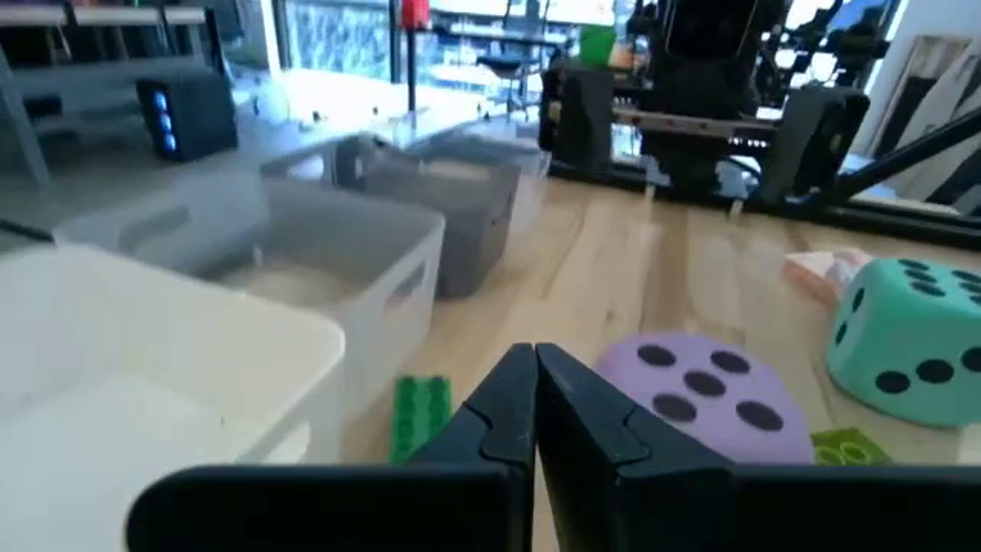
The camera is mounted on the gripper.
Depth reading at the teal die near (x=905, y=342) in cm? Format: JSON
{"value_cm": 29}

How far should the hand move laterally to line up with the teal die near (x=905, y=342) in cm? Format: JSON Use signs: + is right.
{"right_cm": 23}

